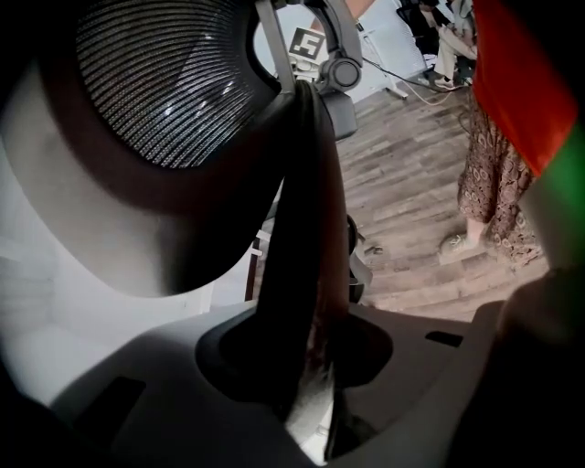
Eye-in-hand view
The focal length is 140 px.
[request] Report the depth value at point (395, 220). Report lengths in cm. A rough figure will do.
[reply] 85 cm
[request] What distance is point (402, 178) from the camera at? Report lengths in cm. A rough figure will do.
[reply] 88 cm
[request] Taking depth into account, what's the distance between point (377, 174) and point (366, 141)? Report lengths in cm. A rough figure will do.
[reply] 52 cm
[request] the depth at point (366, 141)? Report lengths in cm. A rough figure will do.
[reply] 124 cm
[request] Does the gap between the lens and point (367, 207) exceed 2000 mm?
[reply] nope
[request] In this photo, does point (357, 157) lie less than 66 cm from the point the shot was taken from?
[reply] nope
